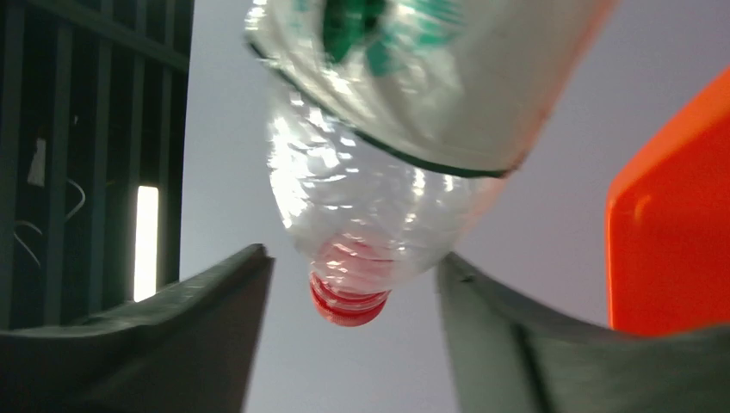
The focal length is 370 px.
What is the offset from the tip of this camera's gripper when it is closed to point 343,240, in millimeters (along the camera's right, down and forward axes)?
(-1, -8, -42)

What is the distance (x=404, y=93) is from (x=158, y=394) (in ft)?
0.239

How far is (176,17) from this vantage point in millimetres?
1484

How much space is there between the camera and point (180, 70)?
4.975 feet

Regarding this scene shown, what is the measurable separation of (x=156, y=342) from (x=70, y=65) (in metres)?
1.535

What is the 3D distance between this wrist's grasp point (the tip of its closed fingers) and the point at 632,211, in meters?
0.299

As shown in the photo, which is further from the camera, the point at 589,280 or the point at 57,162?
the point at 57,162

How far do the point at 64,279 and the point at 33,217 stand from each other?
0.744 feet

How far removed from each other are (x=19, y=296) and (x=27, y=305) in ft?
0.117

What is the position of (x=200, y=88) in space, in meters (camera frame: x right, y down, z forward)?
(-0.364, -0.275, 0.828)

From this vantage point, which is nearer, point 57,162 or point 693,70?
point 693,70

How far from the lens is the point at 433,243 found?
0.343 feet

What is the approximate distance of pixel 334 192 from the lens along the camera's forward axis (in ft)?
0.321

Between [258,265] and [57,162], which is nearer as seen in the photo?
[258,265]

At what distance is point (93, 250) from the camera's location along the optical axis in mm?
1299

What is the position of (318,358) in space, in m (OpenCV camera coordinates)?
(-0.091, 0.305, 0.771)

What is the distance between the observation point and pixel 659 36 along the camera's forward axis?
0.577 meters

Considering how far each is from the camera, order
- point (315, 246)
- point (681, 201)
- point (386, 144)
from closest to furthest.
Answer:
point (386, 144), point (315, 246), point (681, 201)

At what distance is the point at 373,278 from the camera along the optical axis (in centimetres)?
11.8

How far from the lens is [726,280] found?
0.296 metres

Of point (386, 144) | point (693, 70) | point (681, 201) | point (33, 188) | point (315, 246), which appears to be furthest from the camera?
point (33, 188)

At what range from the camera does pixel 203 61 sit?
828 mm

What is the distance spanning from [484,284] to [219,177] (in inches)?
31.14

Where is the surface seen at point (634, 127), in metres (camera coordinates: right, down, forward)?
(0.434, -0.133, 0.588)

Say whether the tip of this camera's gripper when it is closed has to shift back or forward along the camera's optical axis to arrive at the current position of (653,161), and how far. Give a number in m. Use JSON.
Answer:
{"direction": "forward", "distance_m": 0.077}

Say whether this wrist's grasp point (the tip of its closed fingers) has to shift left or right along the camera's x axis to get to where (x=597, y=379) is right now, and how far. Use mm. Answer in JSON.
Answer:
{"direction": "right", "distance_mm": 29}

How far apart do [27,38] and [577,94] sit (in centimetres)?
147.2
